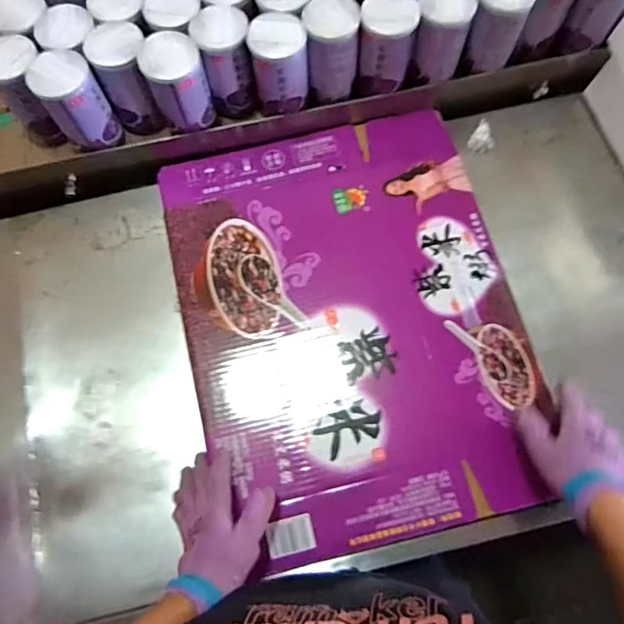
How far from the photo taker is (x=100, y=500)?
547mm

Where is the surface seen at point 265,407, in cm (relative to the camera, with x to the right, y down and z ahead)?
(-5.0, 10.4, 55.8)

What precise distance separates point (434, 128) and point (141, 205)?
388 millimetres

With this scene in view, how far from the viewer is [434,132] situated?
66.1 centimetres

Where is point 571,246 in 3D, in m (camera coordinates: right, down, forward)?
(0.334, -0.085, 0.659)

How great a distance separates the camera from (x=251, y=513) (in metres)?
0.466

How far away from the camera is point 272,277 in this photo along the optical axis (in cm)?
60.9

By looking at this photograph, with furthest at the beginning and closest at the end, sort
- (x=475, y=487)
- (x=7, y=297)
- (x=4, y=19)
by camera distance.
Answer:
(x=7, y=297), (x=4, y=19), (x=475, y=487)

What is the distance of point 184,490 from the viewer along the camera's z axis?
0.526 metres

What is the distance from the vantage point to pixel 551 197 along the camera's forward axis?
67.6cm

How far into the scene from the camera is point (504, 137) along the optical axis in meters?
0.695

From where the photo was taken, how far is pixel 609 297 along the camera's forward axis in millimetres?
630

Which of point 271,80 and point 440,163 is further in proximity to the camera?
point 440,163

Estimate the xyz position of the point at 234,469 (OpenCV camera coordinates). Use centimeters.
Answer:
(-8.2, 16.5, 53.6)

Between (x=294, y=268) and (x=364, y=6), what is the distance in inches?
11.76

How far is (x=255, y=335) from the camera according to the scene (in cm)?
58.6

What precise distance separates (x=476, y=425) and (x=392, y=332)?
13.5 cm

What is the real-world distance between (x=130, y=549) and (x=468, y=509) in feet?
1.164

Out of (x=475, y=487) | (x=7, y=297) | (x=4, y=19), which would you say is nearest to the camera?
(x=475, y=487)

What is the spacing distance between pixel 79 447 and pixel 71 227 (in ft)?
0.895

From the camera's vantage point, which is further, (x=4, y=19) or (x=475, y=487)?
(x=4, y=19)

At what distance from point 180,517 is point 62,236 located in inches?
14.80
